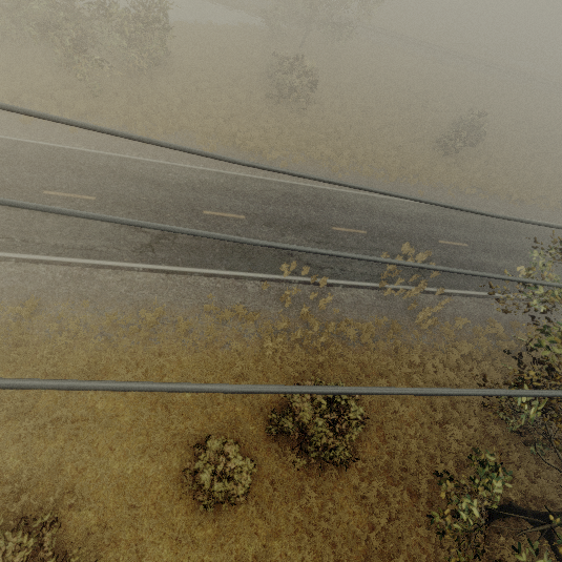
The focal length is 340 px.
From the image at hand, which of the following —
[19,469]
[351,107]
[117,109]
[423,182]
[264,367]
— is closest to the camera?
[19,469]

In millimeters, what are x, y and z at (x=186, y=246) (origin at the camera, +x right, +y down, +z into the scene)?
(-4587, -1689, 16059)

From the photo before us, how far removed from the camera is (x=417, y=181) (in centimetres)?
2549

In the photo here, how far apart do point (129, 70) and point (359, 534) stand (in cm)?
2893

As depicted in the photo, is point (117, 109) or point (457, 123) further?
point (457, 123)

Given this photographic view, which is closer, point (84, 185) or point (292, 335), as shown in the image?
point (292, 335)

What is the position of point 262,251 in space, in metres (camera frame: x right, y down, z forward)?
(-0.99, -1.53, 17.20)

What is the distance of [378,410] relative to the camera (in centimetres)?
1484

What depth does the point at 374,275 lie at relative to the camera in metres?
18.6

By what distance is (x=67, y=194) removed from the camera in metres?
15.6

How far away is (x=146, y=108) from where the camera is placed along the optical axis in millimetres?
20724

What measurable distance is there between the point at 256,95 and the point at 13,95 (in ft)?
51.2

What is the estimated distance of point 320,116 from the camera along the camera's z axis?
26.5 meters

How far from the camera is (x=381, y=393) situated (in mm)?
3310

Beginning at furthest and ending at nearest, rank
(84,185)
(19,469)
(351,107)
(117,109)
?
1. (351,107)
2. (117,109)
3. (84,185)
4. (19,469)

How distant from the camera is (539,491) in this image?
14.6 metres

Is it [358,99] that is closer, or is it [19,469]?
[19,469]

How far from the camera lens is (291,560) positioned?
11142mm

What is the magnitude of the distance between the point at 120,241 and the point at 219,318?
5842 millimetres

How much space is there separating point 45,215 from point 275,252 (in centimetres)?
1078

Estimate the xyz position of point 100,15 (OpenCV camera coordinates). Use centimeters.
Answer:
(-1009, -1483, 1797)
